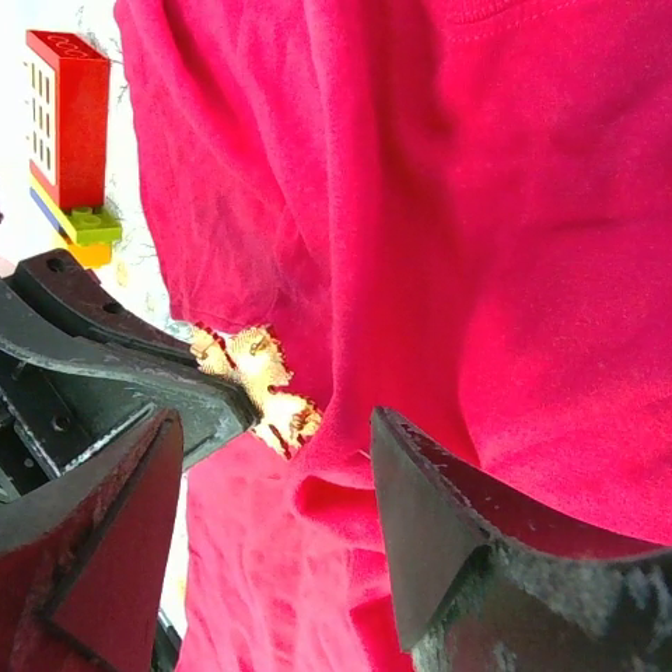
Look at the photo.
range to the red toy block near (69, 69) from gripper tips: 30.1 centimetres.
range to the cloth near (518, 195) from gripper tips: 9.1 centimetres.
